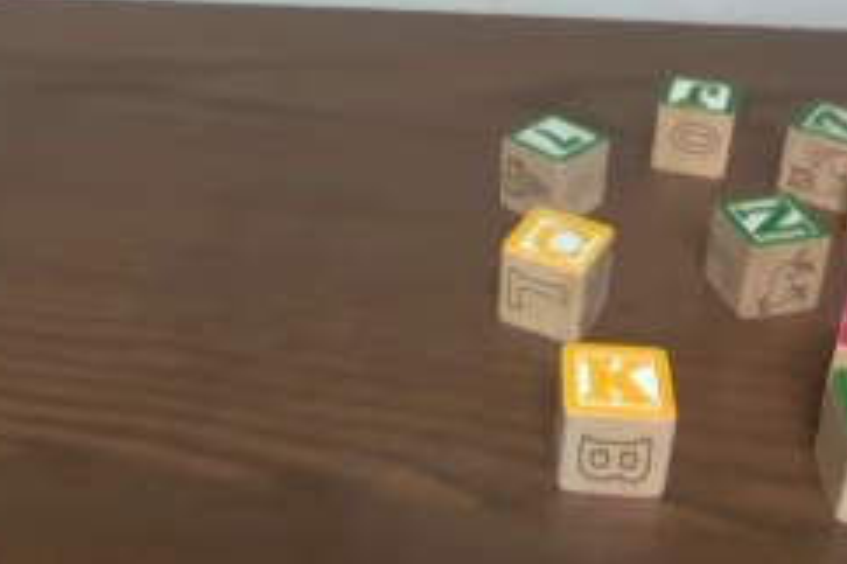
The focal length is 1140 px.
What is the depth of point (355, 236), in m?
0.436
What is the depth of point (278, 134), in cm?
50.8
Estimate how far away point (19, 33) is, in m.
0.616
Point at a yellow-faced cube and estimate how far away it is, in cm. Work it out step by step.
Position in the image: (617, 390)
Endpoints: (616, 348), (616, 495)
Apparent span = 495 - 348 = 147 px
Physical span: about 4.1 cm
Distance = focal length * physical span / apparent span = 1140 * 4.1 / 147 = 31.8 cm
